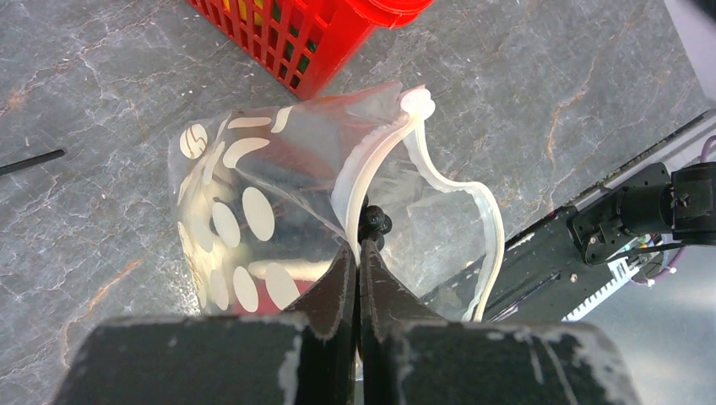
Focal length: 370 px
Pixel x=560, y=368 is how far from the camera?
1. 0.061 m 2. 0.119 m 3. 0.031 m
3. 0.031 m
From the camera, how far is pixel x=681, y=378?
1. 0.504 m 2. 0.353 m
1. 0.504 m
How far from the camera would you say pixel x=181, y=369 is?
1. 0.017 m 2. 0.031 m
2. 0.031 m
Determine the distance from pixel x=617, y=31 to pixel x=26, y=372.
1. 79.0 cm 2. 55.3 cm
1. 79.0 cm
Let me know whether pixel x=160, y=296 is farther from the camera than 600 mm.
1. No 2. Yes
1. No
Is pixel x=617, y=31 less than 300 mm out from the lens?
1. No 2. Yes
1. No
